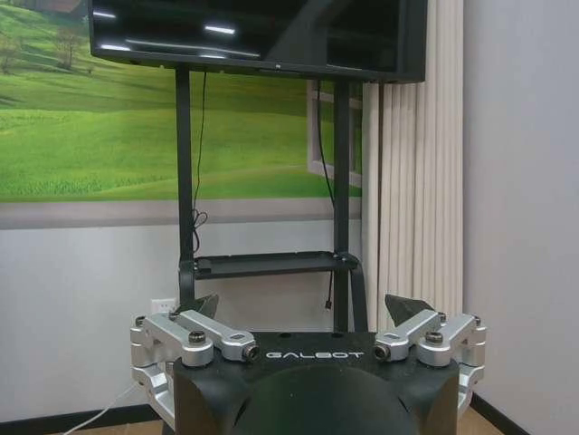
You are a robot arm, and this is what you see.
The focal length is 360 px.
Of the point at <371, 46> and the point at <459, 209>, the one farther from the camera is the point at <459, 209>.
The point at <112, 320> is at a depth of 1188 millimeters.
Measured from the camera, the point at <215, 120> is 1206 millimeters away.
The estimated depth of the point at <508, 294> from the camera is 1141 millimeters.
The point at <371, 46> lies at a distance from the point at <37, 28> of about 1014 millimeters.
